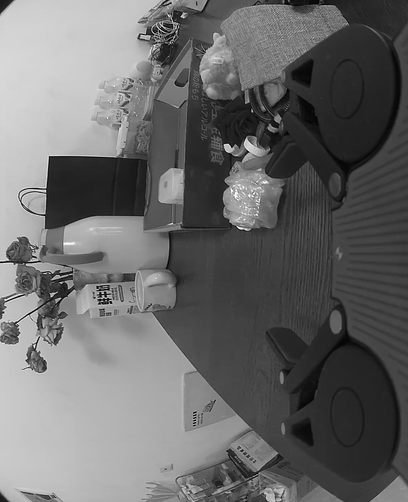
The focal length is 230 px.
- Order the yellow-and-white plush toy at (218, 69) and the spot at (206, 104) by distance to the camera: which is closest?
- the yellow-and-white plush toy at (218, 69)
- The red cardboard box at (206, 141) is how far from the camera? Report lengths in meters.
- 0.285 meters
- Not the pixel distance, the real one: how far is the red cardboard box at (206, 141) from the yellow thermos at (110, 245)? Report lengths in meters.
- 0.317 meters
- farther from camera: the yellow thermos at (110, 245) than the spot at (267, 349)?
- yes
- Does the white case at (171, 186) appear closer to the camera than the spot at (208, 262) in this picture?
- yes
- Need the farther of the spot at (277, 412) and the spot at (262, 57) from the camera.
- the spot at (277, 412)
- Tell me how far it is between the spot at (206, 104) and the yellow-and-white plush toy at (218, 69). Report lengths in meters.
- 0.076 meters
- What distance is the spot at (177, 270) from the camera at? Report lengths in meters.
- 0.510 meters
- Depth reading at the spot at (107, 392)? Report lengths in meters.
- 0.768 meters
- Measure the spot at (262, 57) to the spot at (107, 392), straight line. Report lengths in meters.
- 1.078 meters
